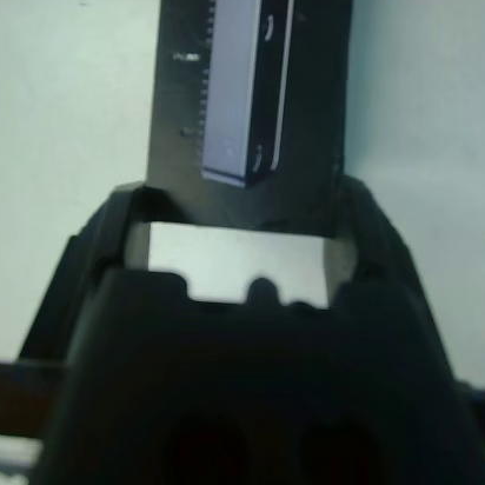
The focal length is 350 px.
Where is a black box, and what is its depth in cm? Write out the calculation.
Location: (246, 153)
Endpoints: (156, 69), (345, 83)
Size in the image = sqrt((345 - 156)^2 + (83 - 69)^2) = 190 px
Physical size ≈ 5.7 cm
Depth = focal length * physical size / size in the image = 350 * 5.7 / 190 = 10.5 cm
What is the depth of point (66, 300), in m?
0.069
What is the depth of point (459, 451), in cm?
4.0
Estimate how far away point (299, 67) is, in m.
0.101
